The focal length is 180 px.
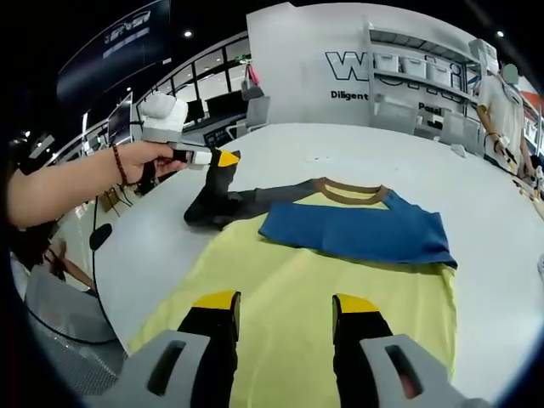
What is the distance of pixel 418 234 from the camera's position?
21.0 cm

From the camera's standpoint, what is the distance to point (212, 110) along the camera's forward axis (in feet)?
10.313

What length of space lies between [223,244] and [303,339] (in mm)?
174

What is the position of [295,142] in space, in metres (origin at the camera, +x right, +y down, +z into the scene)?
(0.048, -0.267, 0.642)

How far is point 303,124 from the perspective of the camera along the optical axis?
96.1 centimetres

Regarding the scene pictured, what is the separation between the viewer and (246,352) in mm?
132

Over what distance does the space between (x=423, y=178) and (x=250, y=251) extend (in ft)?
1.481

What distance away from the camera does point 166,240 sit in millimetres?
277

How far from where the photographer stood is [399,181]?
350 mm

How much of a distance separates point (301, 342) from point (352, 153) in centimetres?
51.5

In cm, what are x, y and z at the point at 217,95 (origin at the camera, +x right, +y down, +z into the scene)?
(-147.0, -263.0, 319.6)

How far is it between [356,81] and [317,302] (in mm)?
2705

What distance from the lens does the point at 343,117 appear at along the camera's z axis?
7.297 feet

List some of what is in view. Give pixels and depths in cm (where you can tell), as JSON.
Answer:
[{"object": "brown ribbed collar", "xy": [344, 189], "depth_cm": 33.5}, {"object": "white table", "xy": [476, 229]}, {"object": "garment", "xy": [323, 289], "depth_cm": 18.2}, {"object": "blue sleeve", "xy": [357, 234], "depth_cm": 23.4}]

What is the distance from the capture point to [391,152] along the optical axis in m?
0.502

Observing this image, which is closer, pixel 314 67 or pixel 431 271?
pixel 431 271

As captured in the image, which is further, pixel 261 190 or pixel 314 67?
pixel 314 67

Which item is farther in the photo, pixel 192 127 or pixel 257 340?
pixel 192 127
